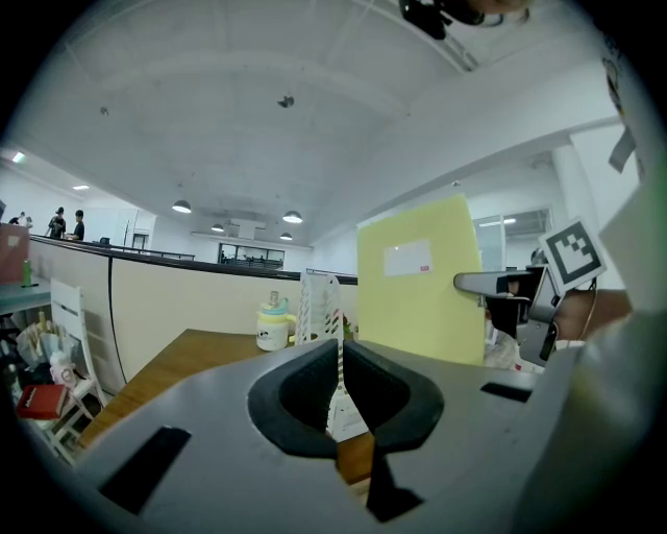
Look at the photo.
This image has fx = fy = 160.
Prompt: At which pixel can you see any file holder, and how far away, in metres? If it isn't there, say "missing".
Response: (x=321, y=306), 0.44 metres

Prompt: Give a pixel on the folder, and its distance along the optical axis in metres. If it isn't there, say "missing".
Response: (x=417, y=281), 0.24 metres

